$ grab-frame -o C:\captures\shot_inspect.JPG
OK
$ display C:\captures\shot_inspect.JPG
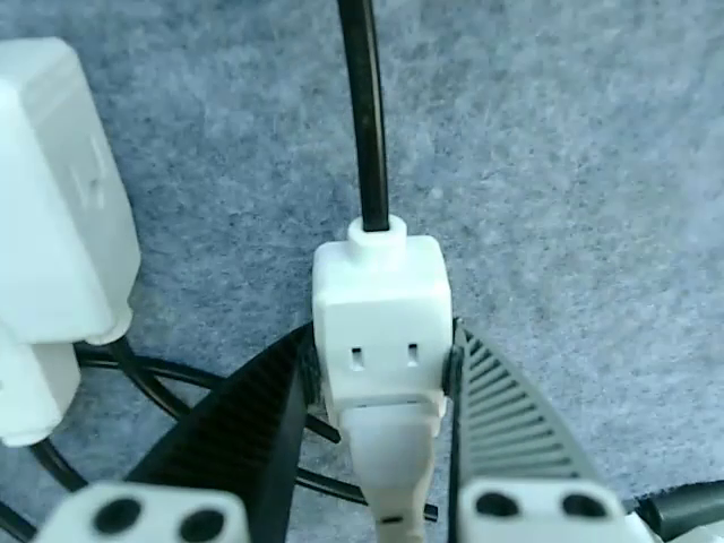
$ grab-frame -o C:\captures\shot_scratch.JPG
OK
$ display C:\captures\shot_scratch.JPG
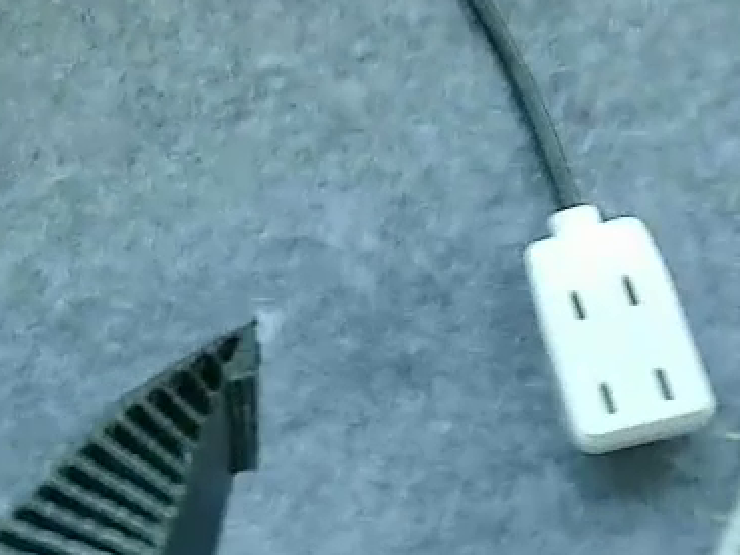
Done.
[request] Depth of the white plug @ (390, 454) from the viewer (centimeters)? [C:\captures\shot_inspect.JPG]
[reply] 12.2
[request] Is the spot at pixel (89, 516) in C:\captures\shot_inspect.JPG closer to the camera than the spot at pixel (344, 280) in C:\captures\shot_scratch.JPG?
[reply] Yes
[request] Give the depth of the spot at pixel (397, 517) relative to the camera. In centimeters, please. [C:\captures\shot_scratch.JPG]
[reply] 22.3
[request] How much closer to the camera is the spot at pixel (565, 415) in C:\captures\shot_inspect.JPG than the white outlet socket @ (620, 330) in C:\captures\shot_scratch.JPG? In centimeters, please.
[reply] 2.7
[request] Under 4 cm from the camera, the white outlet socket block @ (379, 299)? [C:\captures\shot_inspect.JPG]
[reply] No
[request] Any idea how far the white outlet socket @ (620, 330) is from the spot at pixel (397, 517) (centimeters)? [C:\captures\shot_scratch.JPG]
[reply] 6.9
